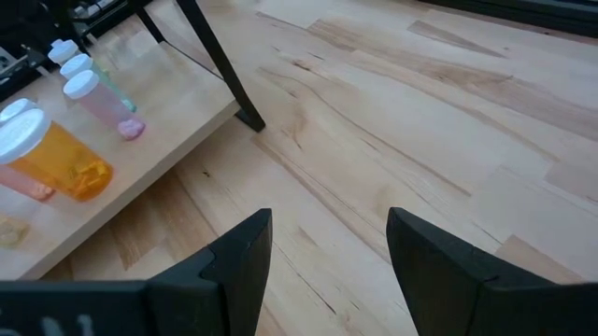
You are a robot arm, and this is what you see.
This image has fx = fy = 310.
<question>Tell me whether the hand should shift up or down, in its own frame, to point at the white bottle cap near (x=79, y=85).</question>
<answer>up</answer>
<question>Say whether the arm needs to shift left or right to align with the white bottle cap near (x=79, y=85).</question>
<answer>left</answer>
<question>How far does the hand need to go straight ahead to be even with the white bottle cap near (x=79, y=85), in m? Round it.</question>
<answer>0.15 meters</answer>
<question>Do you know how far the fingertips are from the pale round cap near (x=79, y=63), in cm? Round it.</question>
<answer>27 centimeters</answer>
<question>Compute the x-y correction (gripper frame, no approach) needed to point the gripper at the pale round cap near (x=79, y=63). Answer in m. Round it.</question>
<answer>0.20 meters to the left / 0.05 meters up</answer>
